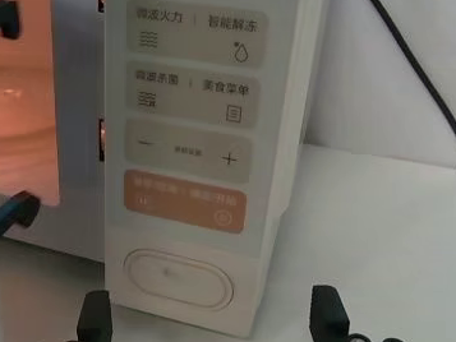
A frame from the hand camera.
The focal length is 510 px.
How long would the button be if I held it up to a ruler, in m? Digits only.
0.056
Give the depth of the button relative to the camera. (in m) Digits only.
0.251
